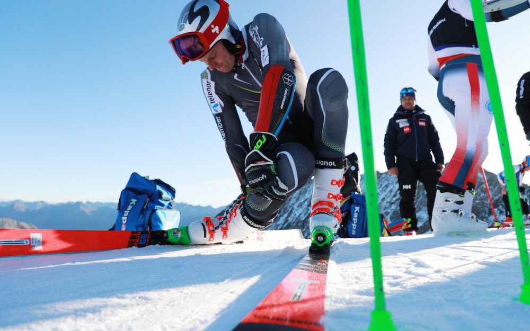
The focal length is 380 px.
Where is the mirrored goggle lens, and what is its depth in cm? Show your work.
Pixel: (189, 47)
Edges: (172, 43), (205, 51)
Size in pixels = sqrt((205 - 172)**2 + (51 - 43)**2) = 34 px
Physical size ~ 14.9 cm
Distance = focal length * physical size / size in pixels = 380 * 14.9 / 34 = 166.5 cm
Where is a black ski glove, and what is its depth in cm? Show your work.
Pixel: (264, 168)
Edges: (256, 132), (271, 199)
Size in pixels = sqrt((271 - 256)**2 + (199 - 132)**2) = 69 px
Physical size ~ 26.0 cm
Distance = focal length * physical size / size in pixels = 380 * 26.0 / 69 = 143.2 cm
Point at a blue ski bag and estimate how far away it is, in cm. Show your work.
Pixel: (147, 206)
Edges: (117, 206), (174, 205)
Size in pixels = sqrt((174 - 117)**2 + (206 - 205)**2) = 57 px
Physical size ~ 46.9 cm
Distance = focal length * physical size / size in pixels = 380 * 46.9 / 57 = 312.7 cm
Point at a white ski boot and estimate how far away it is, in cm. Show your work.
Pixel: (326, 206)
Edges: (321, 246), (329, 169)
Size in pixels = sqrt((329 - 321)**2 + (246 - 169)**2) = 77 px
Physical size ~ 32.4 cm
Distance = focal length * physical size / size in pixels = 380 * 32.4 / 77 = 159.9 cm
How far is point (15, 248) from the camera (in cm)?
142.0
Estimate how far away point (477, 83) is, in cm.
180.0
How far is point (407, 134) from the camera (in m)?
3.657
